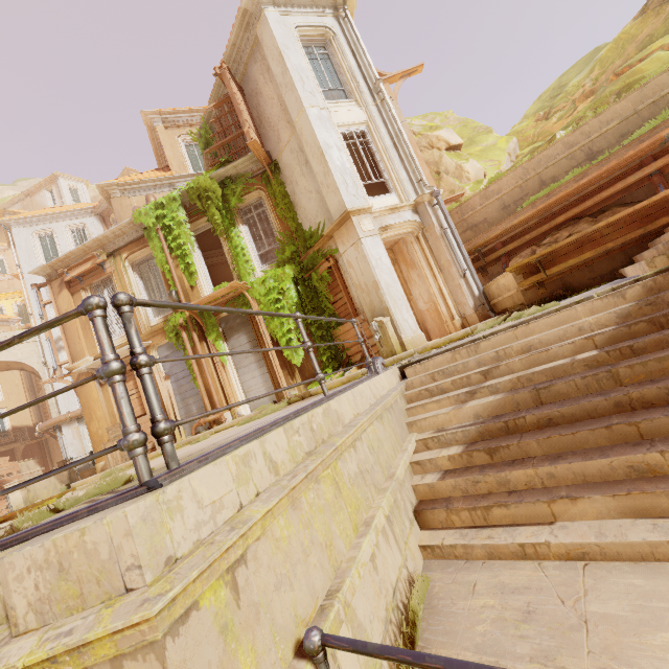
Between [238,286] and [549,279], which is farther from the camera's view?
[238,286]

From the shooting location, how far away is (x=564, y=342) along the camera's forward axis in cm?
446

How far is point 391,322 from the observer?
963 centimetres

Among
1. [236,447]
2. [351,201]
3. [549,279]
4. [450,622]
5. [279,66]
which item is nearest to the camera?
[236,447]

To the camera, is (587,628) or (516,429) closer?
(587,628)

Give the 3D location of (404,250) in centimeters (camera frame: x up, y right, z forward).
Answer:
(318, 262, 1262)

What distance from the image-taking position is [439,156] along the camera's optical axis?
15.8 meters

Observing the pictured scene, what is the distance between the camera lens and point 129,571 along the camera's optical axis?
1264mm

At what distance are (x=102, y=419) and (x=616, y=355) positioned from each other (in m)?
16.1

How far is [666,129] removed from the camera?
7547 mm

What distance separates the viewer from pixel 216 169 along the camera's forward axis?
12719 mm

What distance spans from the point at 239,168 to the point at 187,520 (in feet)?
45.0

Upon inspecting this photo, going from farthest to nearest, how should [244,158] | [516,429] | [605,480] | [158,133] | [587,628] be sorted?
[158,133], [244,158], [516,429], [605,480], [587,628]

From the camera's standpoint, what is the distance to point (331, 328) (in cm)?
1173

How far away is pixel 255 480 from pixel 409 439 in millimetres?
3185

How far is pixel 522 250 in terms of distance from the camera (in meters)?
11.1

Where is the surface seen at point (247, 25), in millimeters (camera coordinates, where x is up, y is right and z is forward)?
(10872, -3072, 11773)

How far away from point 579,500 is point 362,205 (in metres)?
8.91

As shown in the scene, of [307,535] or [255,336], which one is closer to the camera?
[307,535]

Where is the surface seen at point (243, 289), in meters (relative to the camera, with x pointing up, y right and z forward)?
(1.63, -3.29, 12.02)

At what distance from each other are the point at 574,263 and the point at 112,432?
51.6 ft

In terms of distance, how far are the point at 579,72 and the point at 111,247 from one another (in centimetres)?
3000

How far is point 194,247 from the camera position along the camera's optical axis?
44.9 feet
